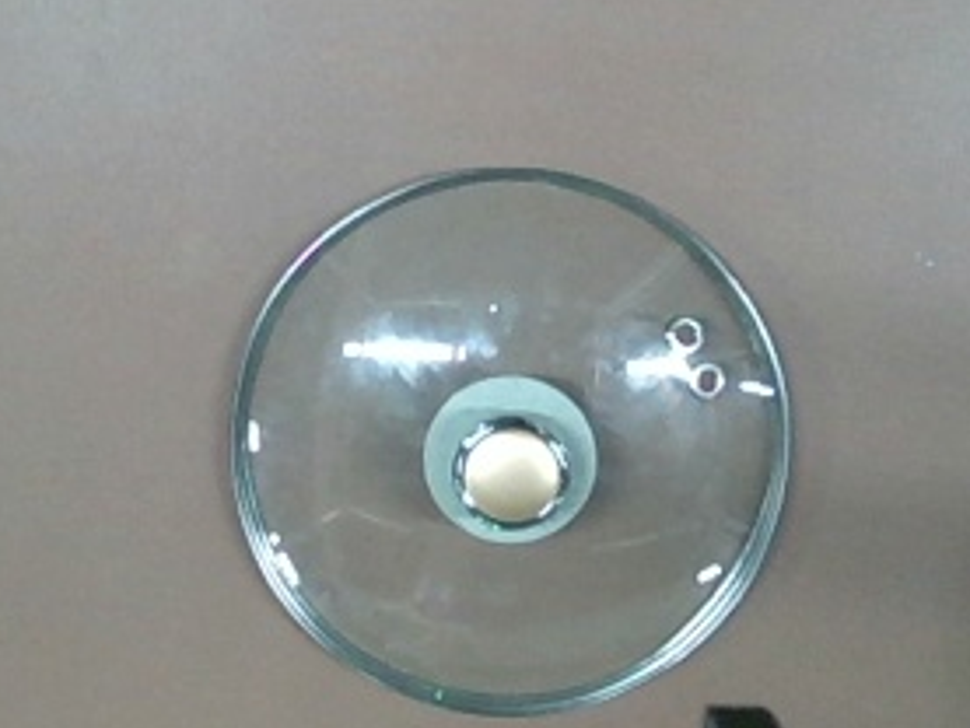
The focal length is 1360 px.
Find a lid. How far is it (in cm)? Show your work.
Location: (513, 411)
Edges: (232, 441), (786, 441)
Apparent size = 786 - 232 = 554 px
Actual size ~ 23.8 cm
Depth = focal length * actual size / apparent size = 1360 * 23.8 / 554 = 58.4 cm
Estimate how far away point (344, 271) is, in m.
0.58
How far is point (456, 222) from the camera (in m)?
0.58
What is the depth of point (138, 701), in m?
0.61
